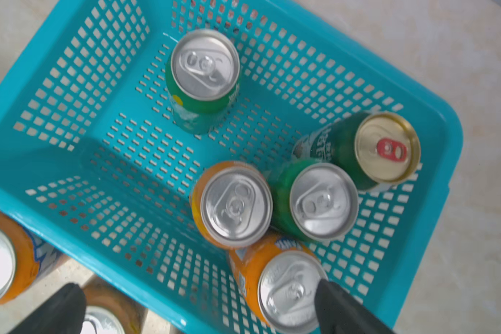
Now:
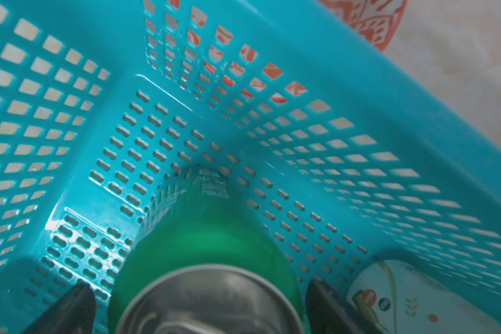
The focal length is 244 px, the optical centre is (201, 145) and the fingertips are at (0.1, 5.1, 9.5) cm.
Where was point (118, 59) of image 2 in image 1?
[155, 22]
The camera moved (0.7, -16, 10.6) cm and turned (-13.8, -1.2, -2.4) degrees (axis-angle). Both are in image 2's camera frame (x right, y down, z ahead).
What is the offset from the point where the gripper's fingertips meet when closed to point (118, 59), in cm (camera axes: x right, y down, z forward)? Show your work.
Same point in image 1: (155, 22)
Lens distortion: small, but non-square pixels can throw off triangulation
Depth by eye ≈ 14.9 cm
Right of the camera ≈ -5.1 cm
Down from the camera ≈ -4.9 cm
Offset = (right, down, depth) − fingertips = (-5.1, -4.9, 14.9) − (0.1, 5.1, 9.5) = (-5.2, -10.0, 5.4) cm
Between the fingers? no
